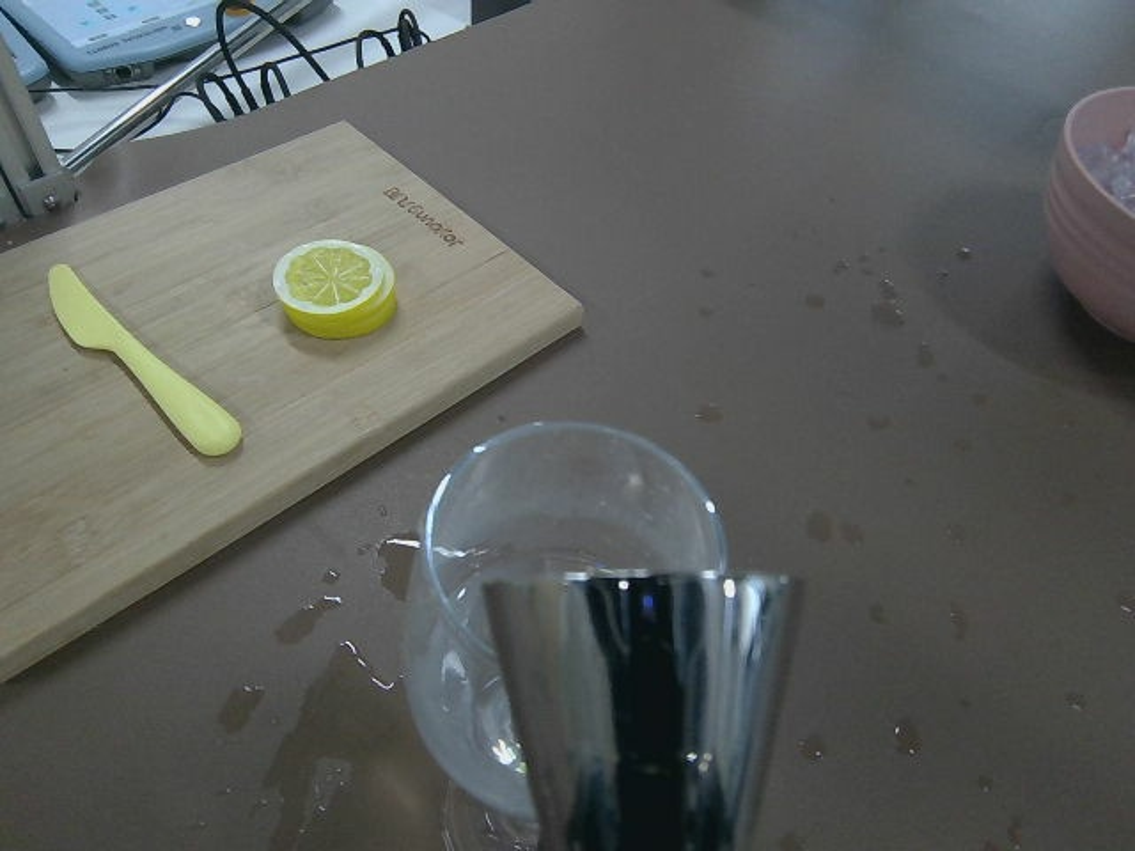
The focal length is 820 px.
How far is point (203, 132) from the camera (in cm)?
57.1
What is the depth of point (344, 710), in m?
0.336
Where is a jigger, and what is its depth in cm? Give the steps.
Position in the image: (644, 681)
Edge pixels: (513, 711), (775, 711)
Apparent size = 775 - 513 = 262 px
Real size ~ 4.2 cm
Distance = focal length * real size / apparent size = 820 * 4.2 / 262 = 13.1 cm
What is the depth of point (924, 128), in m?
0.654
